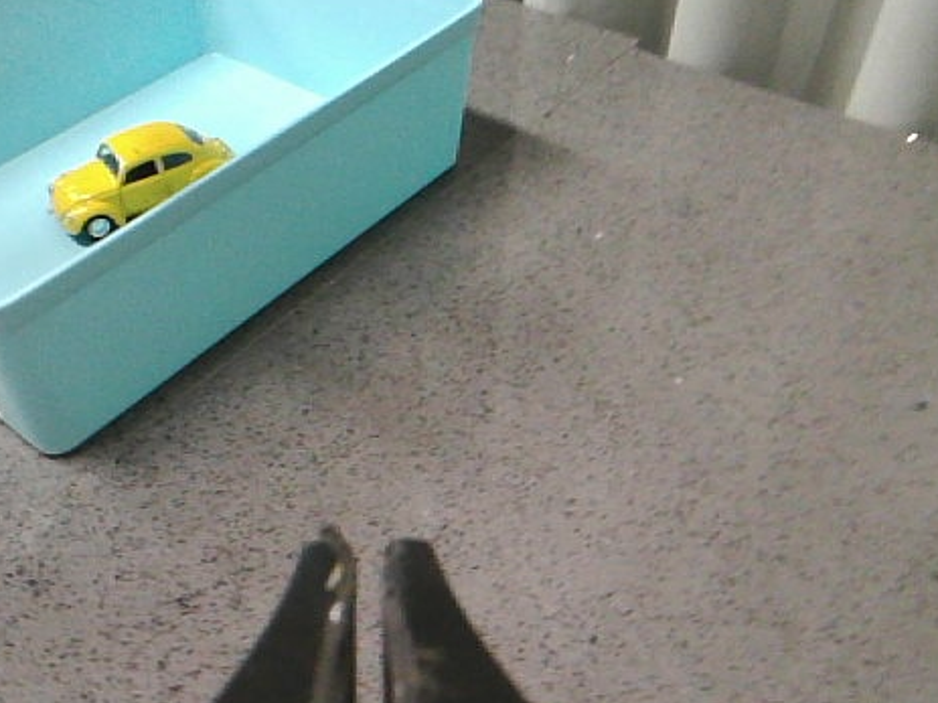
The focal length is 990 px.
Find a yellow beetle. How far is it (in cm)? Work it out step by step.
Position in the image: (146, 163)
Endpoints: (59, 217), (194, 132)
Size in the image = sqrt((194 - 59)^2 + (217 - 132)^2) = 160 px
Real size ≈ 8.9 cm
Depth = focal length * real size / size in the image = 990 * 8.9 / 160 = 55.1 cm
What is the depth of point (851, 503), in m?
0.410
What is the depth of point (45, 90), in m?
0.615
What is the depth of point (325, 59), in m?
0.626
